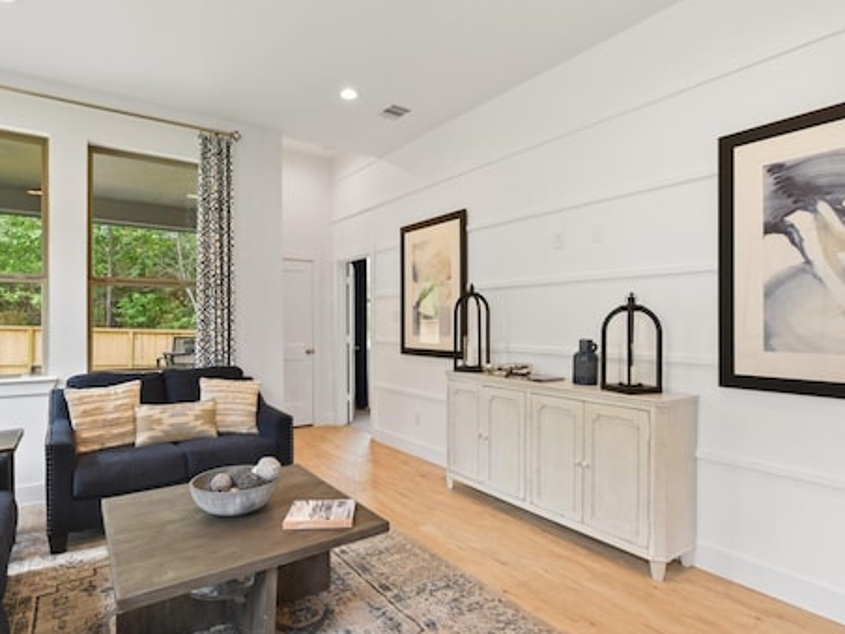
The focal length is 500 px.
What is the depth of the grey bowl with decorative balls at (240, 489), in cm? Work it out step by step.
Edges: (189, 494), (276, 483)
Actual span ≈ 36.3 cm
Span in pixels = √((276 - 189)² + (494 - 483)²) = 88 px
Distance from the camera = focal length · actual span / span in pixels = 500 · 36.3 / 88 = 206.2 cm
